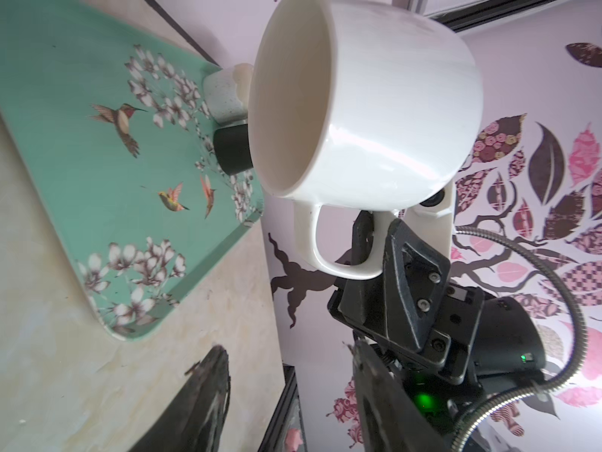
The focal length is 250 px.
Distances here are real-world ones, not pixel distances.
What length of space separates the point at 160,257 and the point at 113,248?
6.1 cm

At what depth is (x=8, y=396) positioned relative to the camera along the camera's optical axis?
163mm

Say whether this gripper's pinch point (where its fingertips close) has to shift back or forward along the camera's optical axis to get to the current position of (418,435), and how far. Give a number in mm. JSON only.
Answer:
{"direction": "back", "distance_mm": 36}

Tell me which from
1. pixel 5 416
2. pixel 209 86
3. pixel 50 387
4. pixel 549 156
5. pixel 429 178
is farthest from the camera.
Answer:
pixel 549 156

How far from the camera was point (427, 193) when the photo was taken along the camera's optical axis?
127 millimetres

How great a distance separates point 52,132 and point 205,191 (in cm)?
21.6

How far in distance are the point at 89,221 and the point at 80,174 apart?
41 millimetres

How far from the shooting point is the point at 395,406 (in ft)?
0.219

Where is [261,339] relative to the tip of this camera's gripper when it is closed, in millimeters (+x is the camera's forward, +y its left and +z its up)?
(454, 82, -181)

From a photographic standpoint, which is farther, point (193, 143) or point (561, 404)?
point (561, 404)

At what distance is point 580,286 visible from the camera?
56.6 centimetres

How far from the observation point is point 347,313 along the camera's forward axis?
7.68 inches

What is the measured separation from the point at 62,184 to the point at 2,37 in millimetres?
107

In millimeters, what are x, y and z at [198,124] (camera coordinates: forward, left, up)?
(412, 176, 162)

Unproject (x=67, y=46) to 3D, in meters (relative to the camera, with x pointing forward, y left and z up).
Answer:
(0.219, 0.222, 0.158)

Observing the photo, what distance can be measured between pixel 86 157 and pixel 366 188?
0.263 m

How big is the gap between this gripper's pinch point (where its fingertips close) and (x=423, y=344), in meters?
0.110

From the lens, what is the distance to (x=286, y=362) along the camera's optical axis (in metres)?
0.729

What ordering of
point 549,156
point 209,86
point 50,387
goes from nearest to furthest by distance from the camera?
point 50,387 → point 209,86 → point 549,156

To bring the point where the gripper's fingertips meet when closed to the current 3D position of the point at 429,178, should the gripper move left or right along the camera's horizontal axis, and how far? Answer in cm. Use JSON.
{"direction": "right", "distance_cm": 6.4}

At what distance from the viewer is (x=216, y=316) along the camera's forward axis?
1.321ft

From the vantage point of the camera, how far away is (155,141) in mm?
314

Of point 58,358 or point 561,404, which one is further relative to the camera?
point 561,404

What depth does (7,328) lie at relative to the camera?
165 mm

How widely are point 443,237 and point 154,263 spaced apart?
30.3cm

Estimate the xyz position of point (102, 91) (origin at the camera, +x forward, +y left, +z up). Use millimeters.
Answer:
(249, 210, 133)

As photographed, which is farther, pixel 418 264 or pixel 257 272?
pixel 257 272
